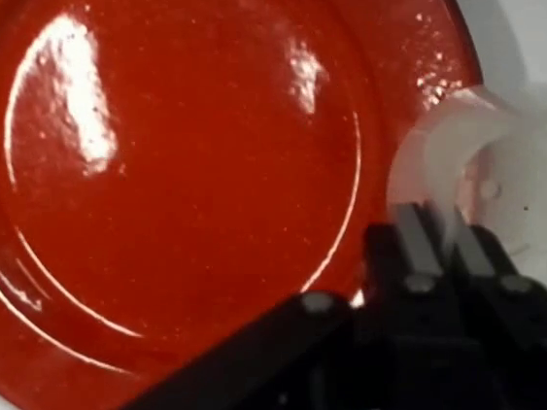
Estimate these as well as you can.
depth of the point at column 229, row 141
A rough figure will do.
Looks like 30cm.

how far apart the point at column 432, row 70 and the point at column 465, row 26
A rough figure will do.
Estimated: 2cm.

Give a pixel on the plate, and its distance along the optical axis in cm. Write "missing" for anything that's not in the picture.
column 184, row 134, 30cm

